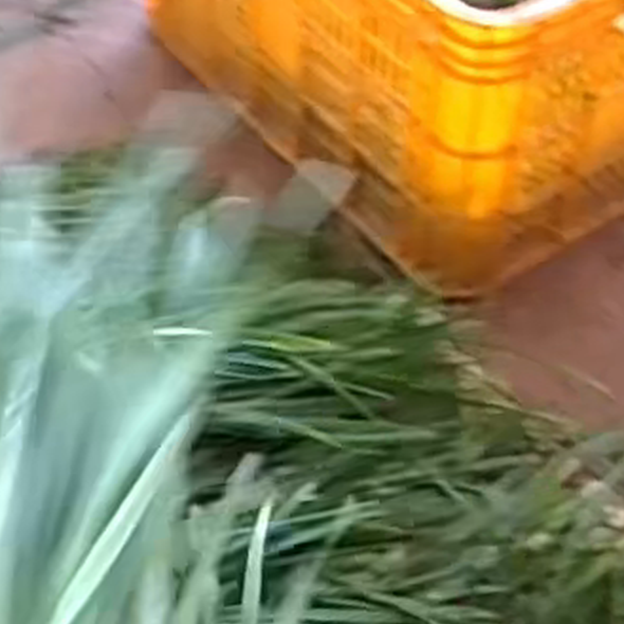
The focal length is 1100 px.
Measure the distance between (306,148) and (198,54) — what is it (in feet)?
0.598

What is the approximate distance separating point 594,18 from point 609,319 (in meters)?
0.284

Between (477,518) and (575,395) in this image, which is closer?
(477,518)

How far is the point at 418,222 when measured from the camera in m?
0.963

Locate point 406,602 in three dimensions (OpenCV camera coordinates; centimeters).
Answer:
(5.6, 17.0, 67.5)

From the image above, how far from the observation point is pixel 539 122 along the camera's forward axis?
87.7cm

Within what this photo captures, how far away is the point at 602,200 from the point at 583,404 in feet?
0.655

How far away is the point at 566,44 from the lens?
836 mm

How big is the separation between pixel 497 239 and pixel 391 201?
101mm

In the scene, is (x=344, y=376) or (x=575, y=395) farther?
(x=575, y=395)

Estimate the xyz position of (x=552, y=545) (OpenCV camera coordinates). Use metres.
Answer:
(0.154, 0.148, 0.725)

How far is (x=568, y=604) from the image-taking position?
2.336 feet

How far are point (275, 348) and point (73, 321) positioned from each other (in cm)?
13.5

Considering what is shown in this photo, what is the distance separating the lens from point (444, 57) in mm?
802

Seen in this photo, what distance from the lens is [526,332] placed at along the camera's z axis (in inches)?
42.28

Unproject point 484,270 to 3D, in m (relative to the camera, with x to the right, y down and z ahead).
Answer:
(0.157, -0.039, 1.002)

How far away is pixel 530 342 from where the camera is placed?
3.499 ft

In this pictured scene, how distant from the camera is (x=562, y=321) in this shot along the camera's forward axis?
1.039 m

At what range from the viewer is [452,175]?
2.931 ft

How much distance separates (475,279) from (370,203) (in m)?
0.124
